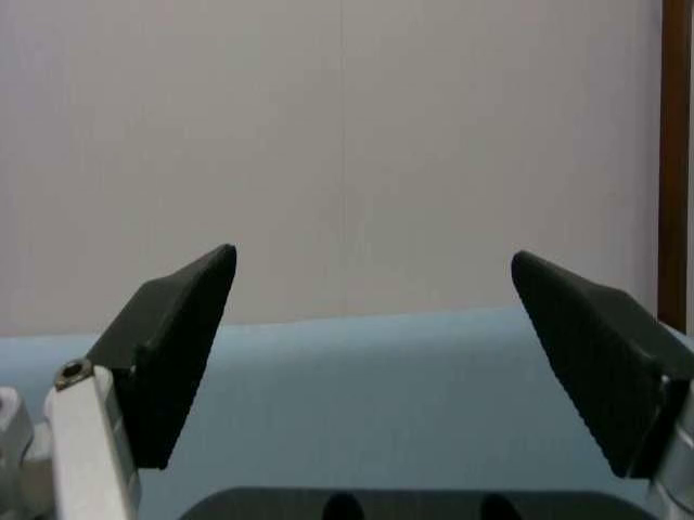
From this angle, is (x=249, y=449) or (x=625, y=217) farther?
(x=625, y=217)

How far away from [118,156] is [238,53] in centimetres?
23.6

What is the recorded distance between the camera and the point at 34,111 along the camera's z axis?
1.776 feet

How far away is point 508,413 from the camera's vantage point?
0.656 meters

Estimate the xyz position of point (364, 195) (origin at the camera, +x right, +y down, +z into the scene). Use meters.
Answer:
(0.038, -0.092, 0.652)

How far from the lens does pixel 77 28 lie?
56.0cm

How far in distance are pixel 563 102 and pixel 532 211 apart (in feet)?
0.603

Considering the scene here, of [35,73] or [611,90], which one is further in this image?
[611,90]

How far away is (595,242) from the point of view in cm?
76.2

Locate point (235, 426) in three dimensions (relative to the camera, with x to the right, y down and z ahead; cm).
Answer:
(-17.3, 19.7, 55.9)

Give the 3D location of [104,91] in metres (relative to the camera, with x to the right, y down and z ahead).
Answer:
(-0.389, -0.208, 0.565)

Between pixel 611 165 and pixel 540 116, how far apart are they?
187 millimetres

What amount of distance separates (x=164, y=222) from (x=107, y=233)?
8.6 cm

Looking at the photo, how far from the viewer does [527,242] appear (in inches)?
28.58

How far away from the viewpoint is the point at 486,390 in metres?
0.655

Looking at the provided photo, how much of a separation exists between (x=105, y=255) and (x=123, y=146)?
13.5cm

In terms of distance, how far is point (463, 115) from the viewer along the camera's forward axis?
70.3 cm

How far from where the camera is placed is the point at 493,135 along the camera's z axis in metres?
0.715

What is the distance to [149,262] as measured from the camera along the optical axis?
22.42 inches

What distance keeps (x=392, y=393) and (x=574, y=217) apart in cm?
49.2
